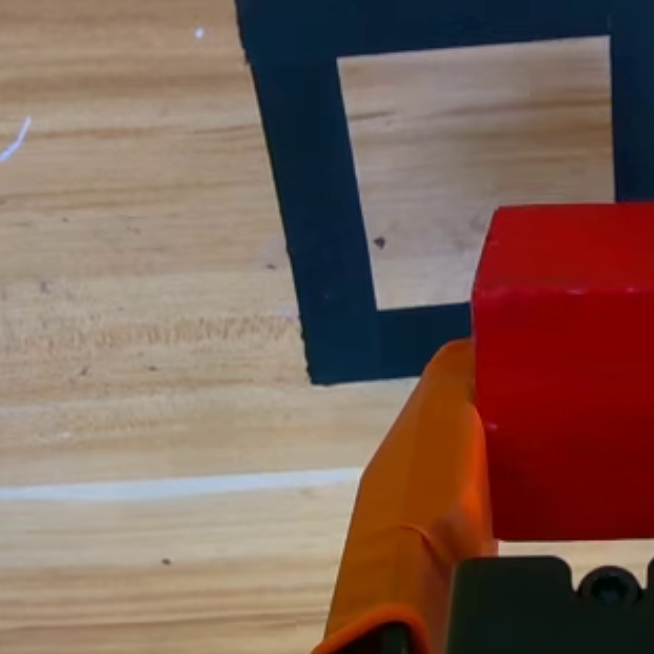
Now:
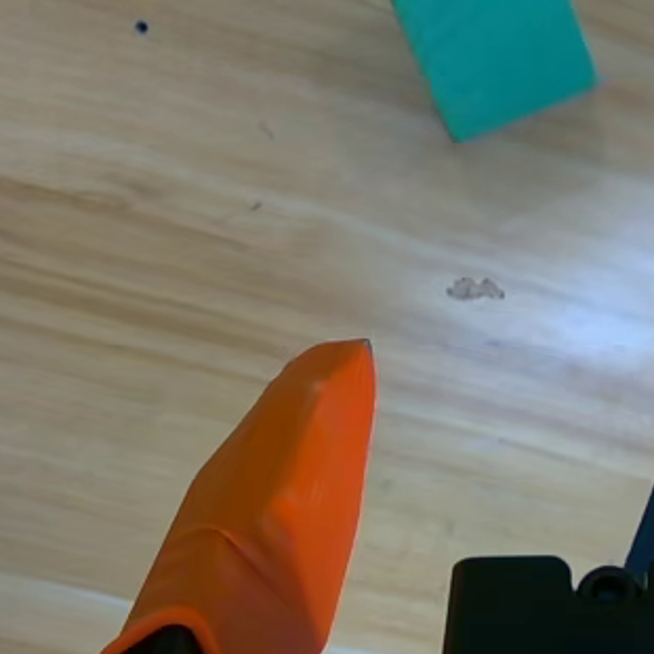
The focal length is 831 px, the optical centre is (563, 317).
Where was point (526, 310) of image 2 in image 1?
out of view
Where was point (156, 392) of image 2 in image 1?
out of view
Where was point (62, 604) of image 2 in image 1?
out of view
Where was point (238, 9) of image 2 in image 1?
out of view
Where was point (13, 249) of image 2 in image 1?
out of view
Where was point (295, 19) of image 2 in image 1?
out of view
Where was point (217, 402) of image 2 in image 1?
out of view
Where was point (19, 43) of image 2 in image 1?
out of view
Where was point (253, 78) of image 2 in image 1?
out of view
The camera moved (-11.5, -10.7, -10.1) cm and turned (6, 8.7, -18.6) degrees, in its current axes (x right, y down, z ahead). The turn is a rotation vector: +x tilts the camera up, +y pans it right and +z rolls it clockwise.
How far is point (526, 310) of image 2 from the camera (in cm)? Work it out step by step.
In image 1: out of view, so can't triangulate
Depth by eye ≈ 26.6 cm
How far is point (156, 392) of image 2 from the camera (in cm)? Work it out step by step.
In image 1: out of view, so can't triangulate
Depth by eye ≈ 26.8 cm
